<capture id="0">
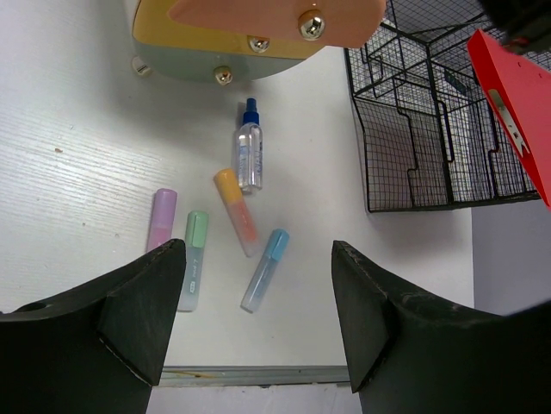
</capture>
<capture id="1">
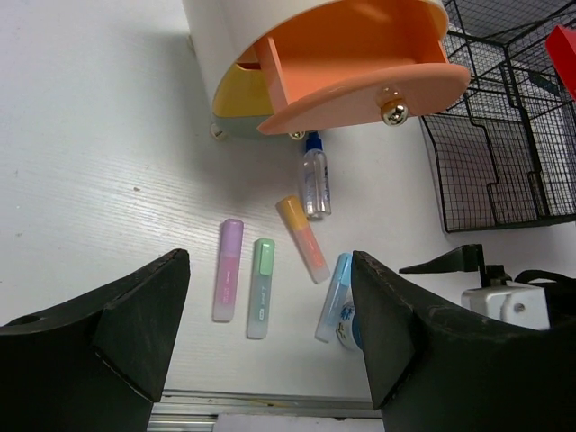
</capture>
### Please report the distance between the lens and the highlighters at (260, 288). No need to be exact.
423 millimeters

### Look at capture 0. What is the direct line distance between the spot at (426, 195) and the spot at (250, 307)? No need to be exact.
470 millimeters

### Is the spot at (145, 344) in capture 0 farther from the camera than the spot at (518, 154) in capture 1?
no

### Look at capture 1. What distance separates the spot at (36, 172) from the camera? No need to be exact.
365 millimeters

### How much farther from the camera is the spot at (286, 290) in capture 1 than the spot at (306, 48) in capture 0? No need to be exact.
62 millimeters

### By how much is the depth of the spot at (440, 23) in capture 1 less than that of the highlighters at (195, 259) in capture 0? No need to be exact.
82 millimeters

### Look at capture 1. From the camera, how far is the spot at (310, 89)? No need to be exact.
296 millimeters

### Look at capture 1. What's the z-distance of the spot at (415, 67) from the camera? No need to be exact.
251 millimeters

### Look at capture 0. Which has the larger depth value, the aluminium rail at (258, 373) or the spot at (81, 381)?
the aluminium rail at (258, 373)

